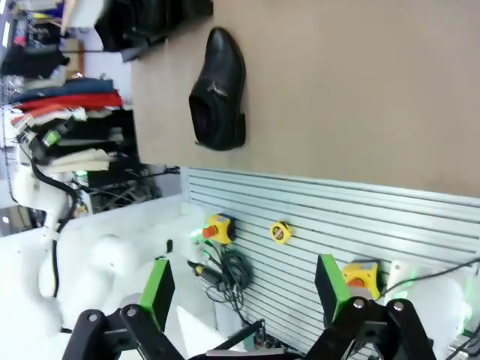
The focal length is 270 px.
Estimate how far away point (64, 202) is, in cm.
73.1
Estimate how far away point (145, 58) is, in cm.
84.5
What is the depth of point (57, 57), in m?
1.46
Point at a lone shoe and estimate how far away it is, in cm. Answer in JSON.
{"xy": [219, 89], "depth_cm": 51.2}
